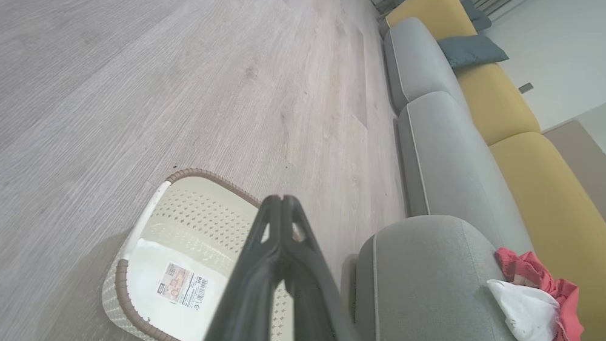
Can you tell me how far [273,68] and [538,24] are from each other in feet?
11.38

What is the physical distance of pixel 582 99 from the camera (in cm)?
226.6

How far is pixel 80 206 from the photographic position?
0.44 meters

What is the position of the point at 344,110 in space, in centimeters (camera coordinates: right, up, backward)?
(19.3, 28.6, -141.1)

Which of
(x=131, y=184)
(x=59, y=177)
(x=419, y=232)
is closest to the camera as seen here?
(x=59, y=177)

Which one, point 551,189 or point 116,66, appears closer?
point 116,66

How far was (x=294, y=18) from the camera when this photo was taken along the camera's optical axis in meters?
1.47

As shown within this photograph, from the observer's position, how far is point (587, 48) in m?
2.50

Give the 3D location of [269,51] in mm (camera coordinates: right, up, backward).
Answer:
(-130, 460, -1123)

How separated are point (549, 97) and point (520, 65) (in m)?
0.60

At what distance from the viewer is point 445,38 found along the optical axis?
296.3 centimetres

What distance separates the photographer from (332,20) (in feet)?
6.47

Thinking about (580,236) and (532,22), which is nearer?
(580,236)

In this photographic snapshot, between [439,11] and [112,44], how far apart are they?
309.7 cm

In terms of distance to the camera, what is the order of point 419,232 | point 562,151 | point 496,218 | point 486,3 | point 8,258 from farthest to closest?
point 486,3
point 562,151
point 496,218
point 419,232
point 8,258

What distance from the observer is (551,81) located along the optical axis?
2558mm

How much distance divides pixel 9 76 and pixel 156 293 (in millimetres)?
426

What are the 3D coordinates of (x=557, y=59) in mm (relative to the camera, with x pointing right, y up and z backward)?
(2294, 1006, -2661)

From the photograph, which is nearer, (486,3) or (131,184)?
(131,184)

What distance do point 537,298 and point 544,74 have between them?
9.568 feet

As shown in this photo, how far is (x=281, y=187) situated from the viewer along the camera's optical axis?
2.684ft

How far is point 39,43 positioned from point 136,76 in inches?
6.83

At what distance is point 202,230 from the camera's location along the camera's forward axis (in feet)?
1.75
